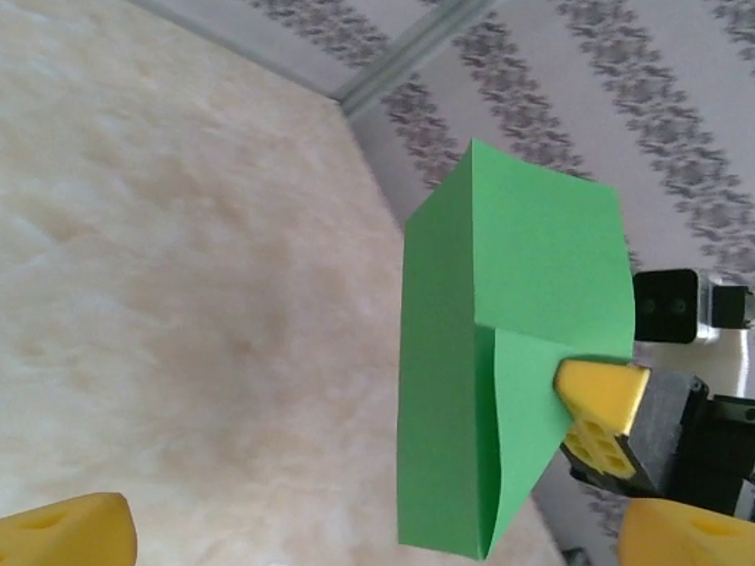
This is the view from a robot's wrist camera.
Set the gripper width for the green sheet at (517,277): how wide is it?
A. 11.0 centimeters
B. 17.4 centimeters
A.
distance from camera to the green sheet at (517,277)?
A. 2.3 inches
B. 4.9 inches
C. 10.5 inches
C.
